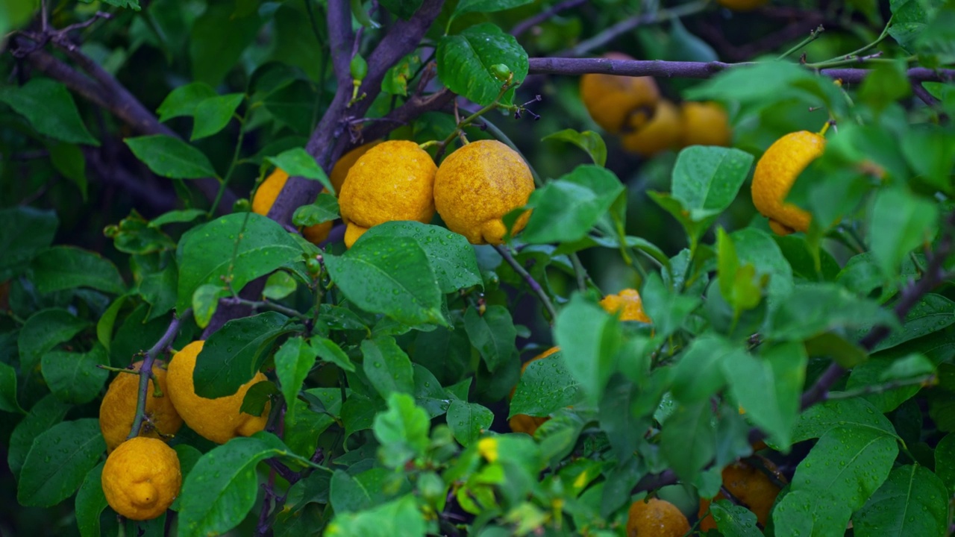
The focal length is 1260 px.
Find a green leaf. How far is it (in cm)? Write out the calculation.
Position in the image: (225, 255)
Edges: (180, 269), (290, 235)
Span in the image = √((290 − 180)² + (269 − 235)²) = 115 px
Real span ≈ 7.7 cm
Depth = focal length × real span ÷ span in the image = 1260 × 7.7 ÷ 115 = 84.4 cm
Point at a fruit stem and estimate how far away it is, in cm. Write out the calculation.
Position in the image: (149, 370)
Edges: (126, 438), (189, 308)
Span in the image = √((189 − 126)² + (438 − 308)²) = 144 px
Real span ≈ 10.9 cm
Depth = focal length × real span ÷ span in the image = 1260 × 10.9 ÷ 144 = 95.4 cm
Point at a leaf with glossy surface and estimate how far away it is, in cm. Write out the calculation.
Position in the image: (389, 280)
Edges: (327, 253), (440, 304)
Span in the image = √((440 − 327)² + (304 − 253)²) = 124 px
Real span ≈ 8.1 cm
Depth = focal length × real span ÷ span in the image = 1260 × 8.1 ÷ 124 = 82.3 cm
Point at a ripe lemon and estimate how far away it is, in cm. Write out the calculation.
Position in the image: (388, 187)
Edges: (344, 221), (430, 155)
Span in the image = √((430 − 344)² + (221 − 155)²) = 108 px
Real span ≈ 8.2 cm
Depth = focal length × real span ÷ span in the image = 1260 × 8.2 ÷ 108 = 95.7 cm
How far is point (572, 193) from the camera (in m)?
0.737
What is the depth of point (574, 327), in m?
0.696
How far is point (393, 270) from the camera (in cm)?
82.8
